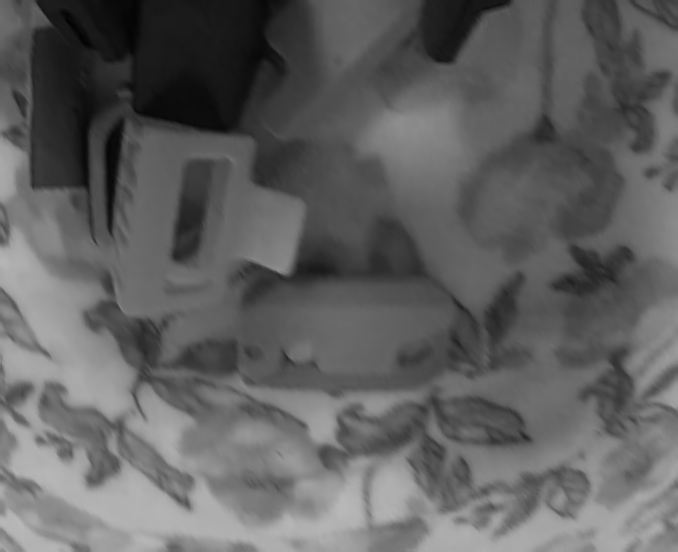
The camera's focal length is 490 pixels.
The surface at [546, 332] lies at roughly 18.3 cm from the camera.
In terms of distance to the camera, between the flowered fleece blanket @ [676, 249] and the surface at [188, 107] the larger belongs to the flowered fleece blanket @ [676, 249].
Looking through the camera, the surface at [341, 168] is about 15.5 cm away.
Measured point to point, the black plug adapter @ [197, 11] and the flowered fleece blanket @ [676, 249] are 20.3 cm apart.
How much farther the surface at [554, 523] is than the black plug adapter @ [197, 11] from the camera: 14.6 cm.
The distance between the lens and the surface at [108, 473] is 20.1 cm.
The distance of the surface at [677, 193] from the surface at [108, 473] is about 27.8 cm.
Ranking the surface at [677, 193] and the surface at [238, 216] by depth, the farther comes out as the surface at [677, 193].
